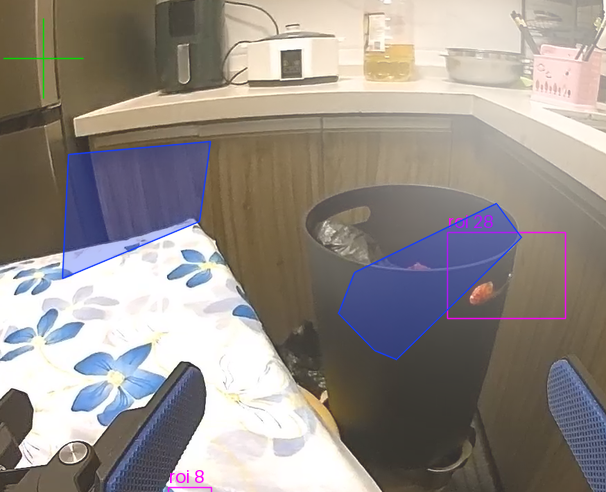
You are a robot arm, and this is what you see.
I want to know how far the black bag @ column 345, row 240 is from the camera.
The black bag @ column 345, row 240 sits about 425mm away.
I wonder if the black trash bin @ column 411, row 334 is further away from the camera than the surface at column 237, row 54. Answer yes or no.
No.
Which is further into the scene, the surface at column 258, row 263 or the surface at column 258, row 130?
It's the surface at column 258, row 263.
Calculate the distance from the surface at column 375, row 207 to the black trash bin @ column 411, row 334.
Roughly 214mm.
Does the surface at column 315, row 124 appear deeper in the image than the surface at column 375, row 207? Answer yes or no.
Yes.
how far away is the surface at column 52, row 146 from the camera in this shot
867mm, roughly.
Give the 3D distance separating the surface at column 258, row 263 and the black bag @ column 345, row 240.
Around 676mm, point to point.
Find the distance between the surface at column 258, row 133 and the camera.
Estimated at 934mm.
